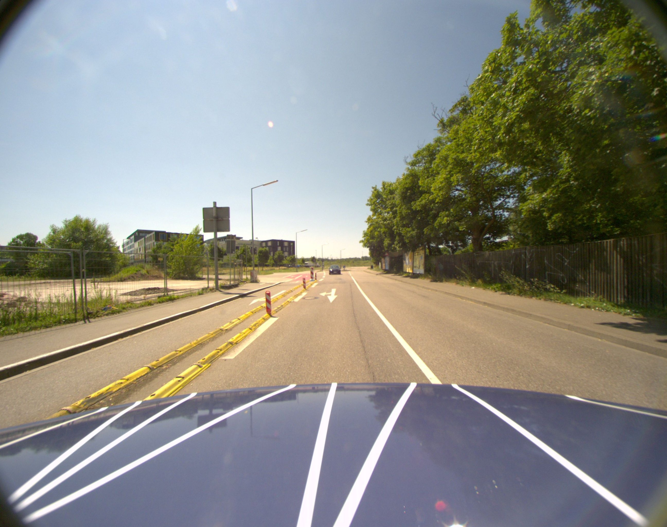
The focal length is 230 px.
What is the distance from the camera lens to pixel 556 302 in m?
7.63

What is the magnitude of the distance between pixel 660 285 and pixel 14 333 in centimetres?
1527

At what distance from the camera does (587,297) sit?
7386 millimetres

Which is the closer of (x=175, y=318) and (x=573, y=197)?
(x=573, y=197)

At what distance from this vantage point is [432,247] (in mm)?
23647

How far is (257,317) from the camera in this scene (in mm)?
7621

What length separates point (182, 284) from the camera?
20516 mm

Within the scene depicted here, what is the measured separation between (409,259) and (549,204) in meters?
20.1

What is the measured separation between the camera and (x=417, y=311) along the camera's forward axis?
26.4 ft

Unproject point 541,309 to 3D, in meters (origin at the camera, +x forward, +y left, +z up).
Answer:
(7.43, -6.55, -1.37)

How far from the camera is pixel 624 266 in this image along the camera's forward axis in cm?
638

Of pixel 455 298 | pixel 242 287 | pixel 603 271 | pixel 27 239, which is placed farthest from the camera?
pixel 27 239

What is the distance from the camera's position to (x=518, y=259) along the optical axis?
33.6ft

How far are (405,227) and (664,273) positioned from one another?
52.9 feet

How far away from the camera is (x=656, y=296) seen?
5771 millimetres

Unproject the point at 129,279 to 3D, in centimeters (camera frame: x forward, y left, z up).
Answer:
(2463, 2155, -139)

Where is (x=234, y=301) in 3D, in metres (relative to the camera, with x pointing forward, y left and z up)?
(11.18, 4.79, -1.68)

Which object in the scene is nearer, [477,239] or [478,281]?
[478,281]

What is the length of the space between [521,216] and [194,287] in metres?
20.7

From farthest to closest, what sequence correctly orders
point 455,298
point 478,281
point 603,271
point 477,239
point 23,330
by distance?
point 477,239 → point 478,281 → point 455,298 → point 603,271 → point 23,330

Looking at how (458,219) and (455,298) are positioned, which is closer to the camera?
(455,298)

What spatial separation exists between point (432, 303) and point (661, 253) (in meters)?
5.82

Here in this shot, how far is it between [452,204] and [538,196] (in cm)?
884
